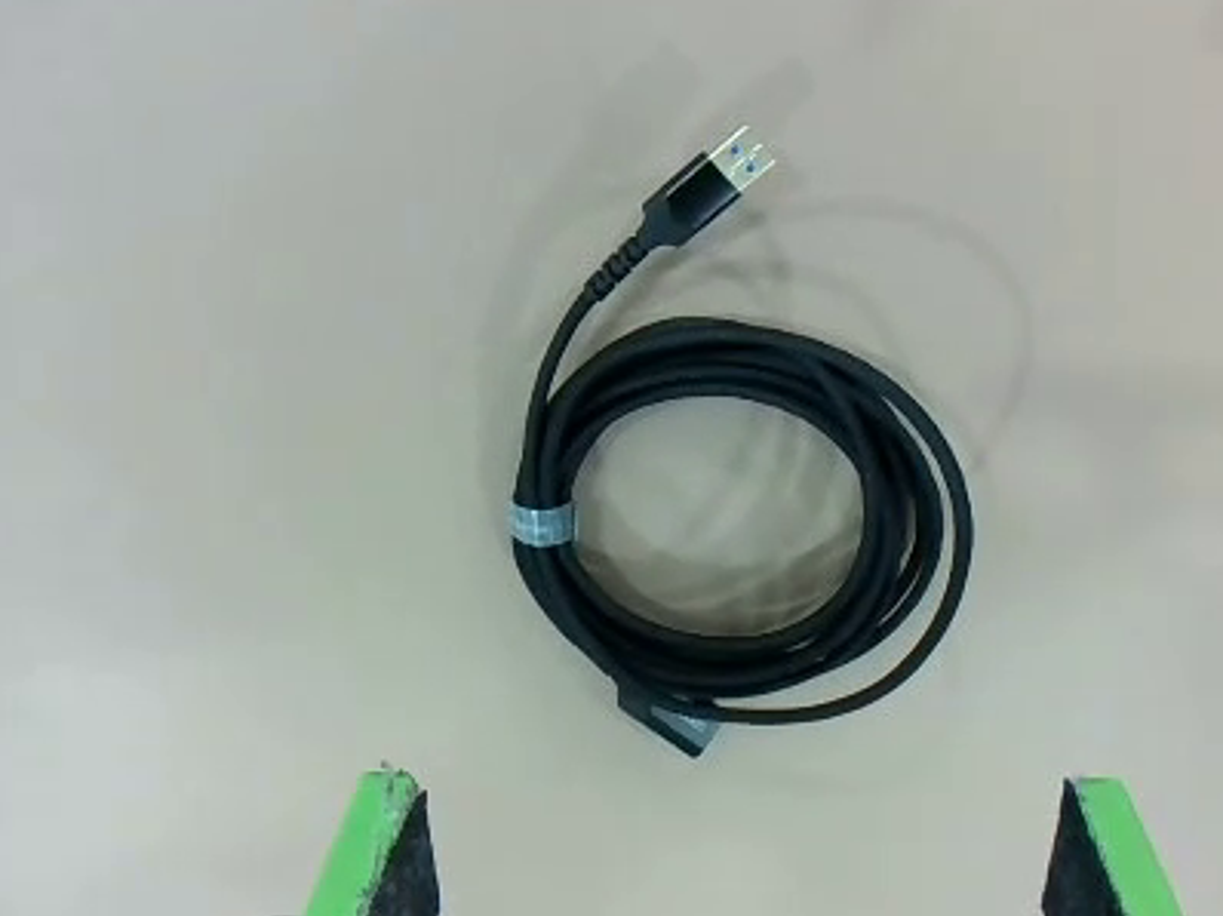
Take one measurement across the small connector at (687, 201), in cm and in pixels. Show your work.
Physical size ≈ 3.9 cm
Edges: (639, 242), (759, 142)
Apparent size = √((759 − 639)² + (242 − 142)²) = 156 px
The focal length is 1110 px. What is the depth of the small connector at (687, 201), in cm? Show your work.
Distance from the camera = focal length × physical size ÷ apparent size = 1110 × 3.9 ÷ 156 = 27.8 cm
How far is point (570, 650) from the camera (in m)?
0.34
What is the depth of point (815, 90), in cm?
28.0
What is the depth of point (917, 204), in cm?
29.4
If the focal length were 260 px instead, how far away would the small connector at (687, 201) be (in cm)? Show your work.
Distance from the camera = focal length × physical size ÷ apparent size = 260 × 3.9 ÷ 156 = 6.5 cm
